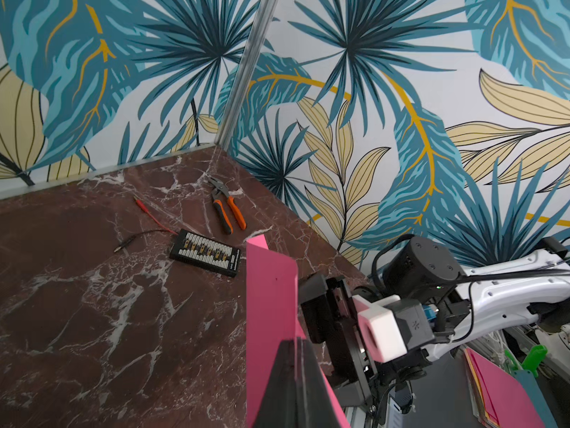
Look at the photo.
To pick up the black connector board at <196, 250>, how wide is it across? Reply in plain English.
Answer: Around 6.5 centimeters, I'd say.
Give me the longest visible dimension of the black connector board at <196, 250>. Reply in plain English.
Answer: Estimated 14.2 centimeters.
